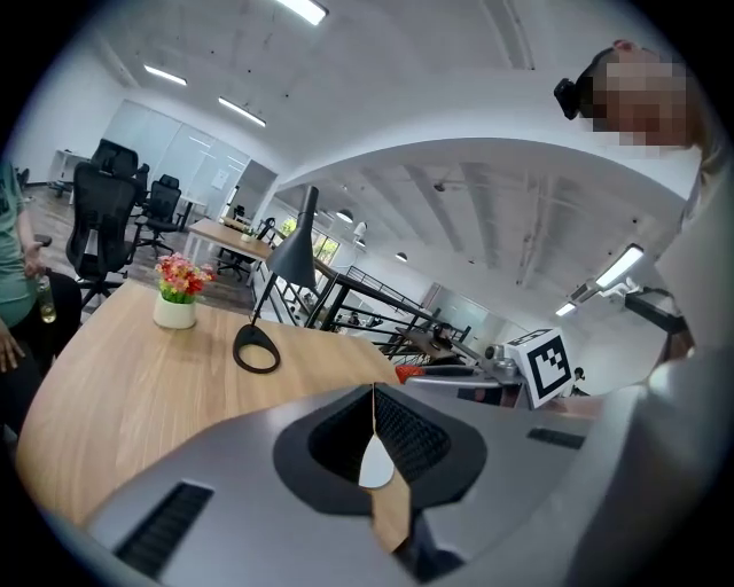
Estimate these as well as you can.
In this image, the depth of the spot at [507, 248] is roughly 3.4 m.
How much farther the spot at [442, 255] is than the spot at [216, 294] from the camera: 4.0 m.
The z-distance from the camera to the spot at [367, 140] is 1.6 m.
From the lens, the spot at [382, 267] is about 6.4 m away.
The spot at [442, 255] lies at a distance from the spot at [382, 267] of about 2.2 m.
